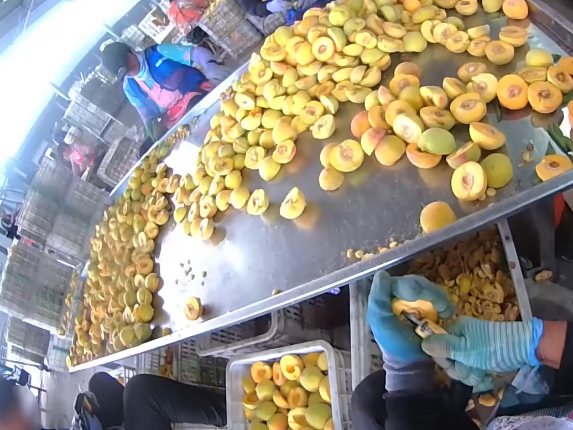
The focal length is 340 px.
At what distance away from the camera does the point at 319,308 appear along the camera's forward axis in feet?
3.250

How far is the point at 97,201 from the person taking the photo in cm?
226.4

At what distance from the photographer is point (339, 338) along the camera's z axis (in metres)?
0.998

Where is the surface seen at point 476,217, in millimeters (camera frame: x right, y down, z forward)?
(252, 2, 406)

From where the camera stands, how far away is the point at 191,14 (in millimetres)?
3199

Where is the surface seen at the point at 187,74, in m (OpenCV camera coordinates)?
(-0.595, -0.798, 1.789)

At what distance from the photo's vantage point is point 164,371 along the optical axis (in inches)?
52.44

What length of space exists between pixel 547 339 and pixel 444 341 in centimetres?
11.6

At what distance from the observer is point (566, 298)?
0.591 meters

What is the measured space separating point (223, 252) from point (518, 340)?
701 millimetres

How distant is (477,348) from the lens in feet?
0.974

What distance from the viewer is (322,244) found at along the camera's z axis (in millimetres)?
641

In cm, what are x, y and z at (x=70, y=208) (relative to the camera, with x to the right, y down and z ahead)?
(-155.1, -6.3, 206.1)

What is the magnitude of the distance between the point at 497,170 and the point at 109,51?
2283 mm

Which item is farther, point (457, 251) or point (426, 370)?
point (457, 251)

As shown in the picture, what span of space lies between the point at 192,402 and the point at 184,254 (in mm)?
466

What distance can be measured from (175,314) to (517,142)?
906 millimetres

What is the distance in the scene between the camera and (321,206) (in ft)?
2.322

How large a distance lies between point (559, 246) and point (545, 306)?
0.165 m
